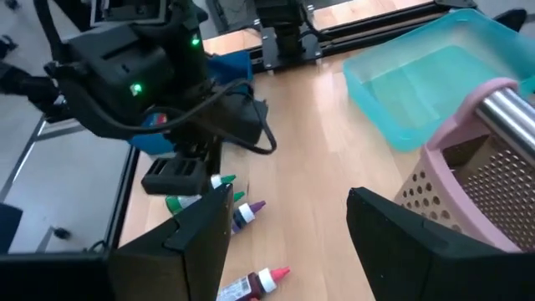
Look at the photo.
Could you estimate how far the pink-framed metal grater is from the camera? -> 0.299 metres
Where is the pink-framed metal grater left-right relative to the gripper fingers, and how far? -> 0.234 metres right
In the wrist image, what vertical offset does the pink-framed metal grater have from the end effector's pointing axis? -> 0.105 metres down
